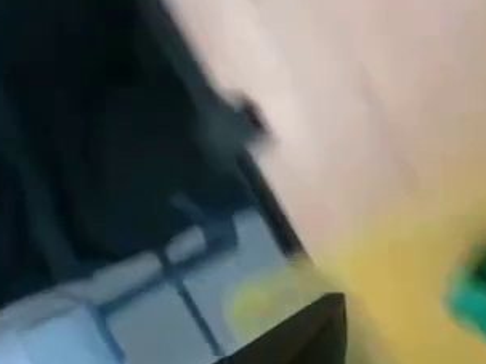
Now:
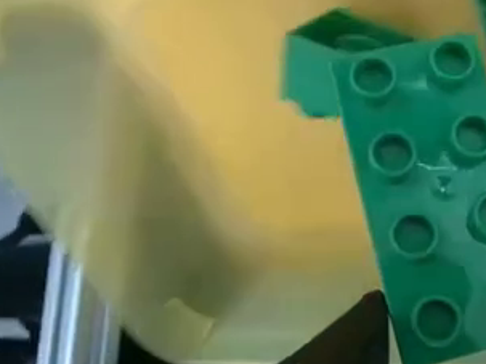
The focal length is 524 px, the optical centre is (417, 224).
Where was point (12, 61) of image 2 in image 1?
[273, 308]
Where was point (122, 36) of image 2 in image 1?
[331, 272]
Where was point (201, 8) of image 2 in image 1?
[383, 251]
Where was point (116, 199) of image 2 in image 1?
out of view
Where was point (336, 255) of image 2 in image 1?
out of view
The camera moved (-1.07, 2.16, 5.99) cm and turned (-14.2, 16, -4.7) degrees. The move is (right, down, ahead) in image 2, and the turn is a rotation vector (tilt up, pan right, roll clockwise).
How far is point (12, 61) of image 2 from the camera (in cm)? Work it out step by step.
Match in image 1: (273, 308)
Lens distortion: too large to triangulate
Estimated depth ≈ 15.1 cm
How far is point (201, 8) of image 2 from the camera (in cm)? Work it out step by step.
Match in image 1: (383, 251)
Lens distortion: small
Without the rotation = (383, 251) rotated by (14.2, -16, 4.7) degrees = (230, 107)
Disparity in y = 107 - 8 = 99 px
Pixels from centre = 107 - 224 = -117 px
Depth = (focal length * move down - pixels from centre * move ahead) / disparity = (524 * 2.16 - (-117) * 5.99) / 99 = (1131.84 - (-700.83)) / 99 = 1832.67 / 99 = 18.5 cm
